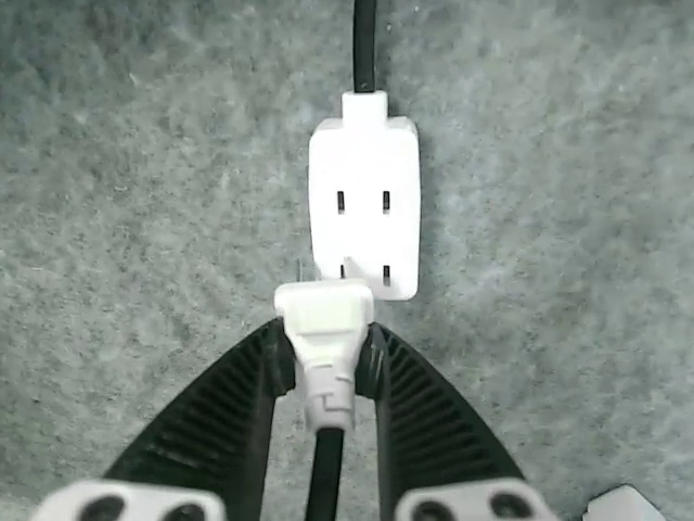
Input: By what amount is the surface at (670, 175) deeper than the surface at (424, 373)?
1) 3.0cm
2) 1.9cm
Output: 1)
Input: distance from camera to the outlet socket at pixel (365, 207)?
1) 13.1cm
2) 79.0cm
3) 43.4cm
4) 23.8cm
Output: 1)
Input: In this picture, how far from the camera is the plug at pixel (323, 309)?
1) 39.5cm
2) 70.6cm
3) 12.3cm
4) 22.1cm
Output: 3)
